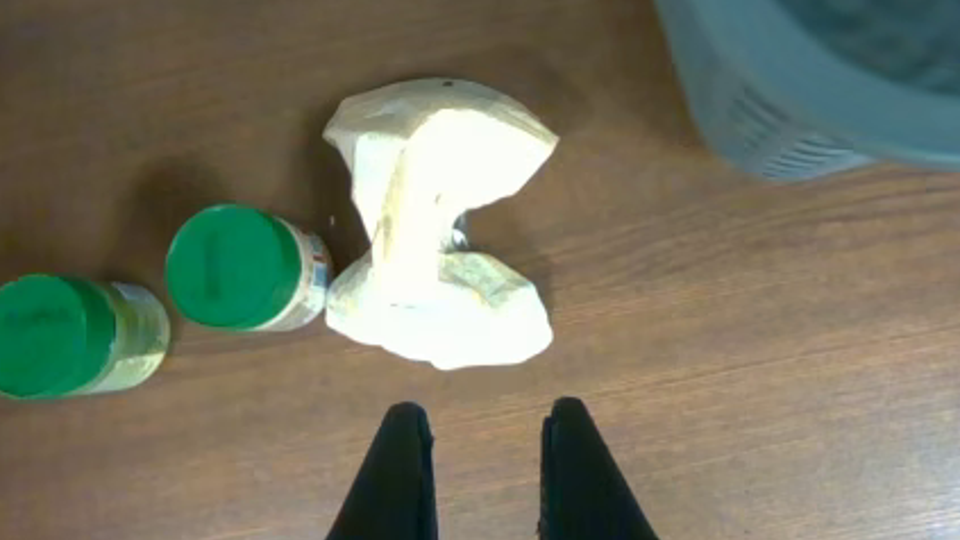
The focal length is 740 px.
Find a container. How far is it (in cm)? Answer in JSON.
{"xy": [69, 339], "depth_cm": 38.6}
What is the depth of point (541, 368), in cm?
44.3
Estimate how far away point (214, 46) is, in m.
0.509
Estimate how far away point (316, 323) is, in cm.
46.1
